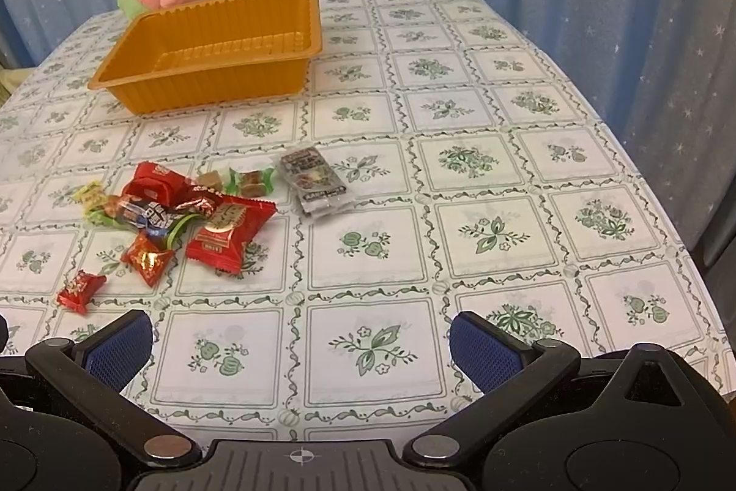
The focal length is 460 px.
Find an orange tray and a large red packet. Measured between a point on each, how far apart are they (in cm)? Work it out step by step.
Orange tray: pixel (208, 51), depth: about 62.9 cm
Large red packet: pixel (232, 227), depth: about 33.6 cm
Gap across the image: about 25.3 cm
Depth gap = 62.9 - 33.6 = 29.3 cm
Distance = sqrt(gap across the image^2 + depth gap^2) = sqrt(25.3^2 + 29.3^2) = 38.7 cm
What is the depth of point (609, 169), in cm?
35.7
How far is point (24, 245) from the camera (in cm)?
39.6
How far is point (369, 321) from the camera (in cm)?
29.5
